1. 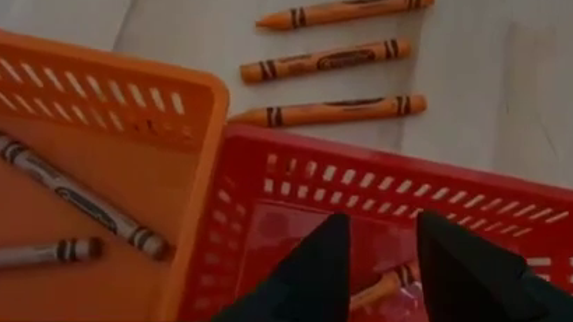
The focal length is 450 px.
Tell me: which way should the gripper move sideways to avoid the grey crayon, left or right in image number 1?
right

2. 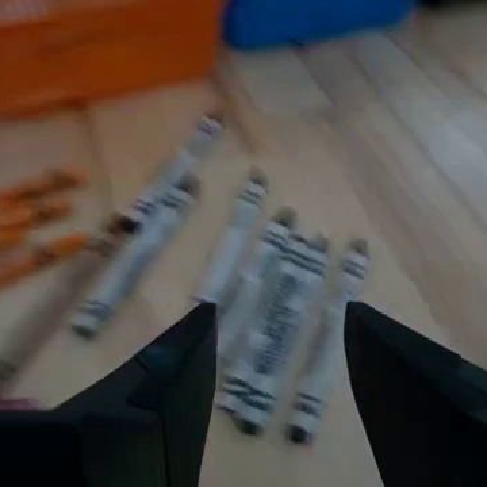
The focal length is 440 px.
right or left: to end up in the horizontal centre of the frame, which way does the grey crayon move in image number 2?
left

